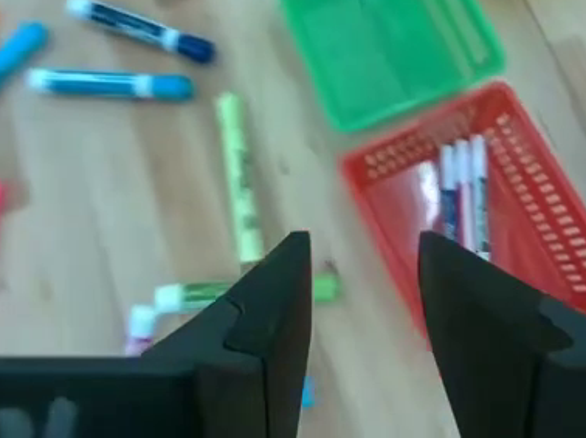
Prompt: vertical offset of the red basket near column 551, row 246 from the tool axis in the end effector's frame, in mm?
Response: Down: 107mm

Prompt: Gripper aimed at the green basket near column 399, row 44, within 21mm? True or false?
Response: False

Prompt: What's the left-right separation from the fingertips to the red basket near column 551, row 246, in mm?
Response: Right: 139mm

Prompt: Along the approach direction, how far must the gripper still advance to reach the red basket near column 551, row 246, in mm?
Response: 185mm

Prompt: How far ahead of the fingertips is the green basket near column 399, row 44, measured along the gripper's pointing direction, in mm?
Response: 282mm

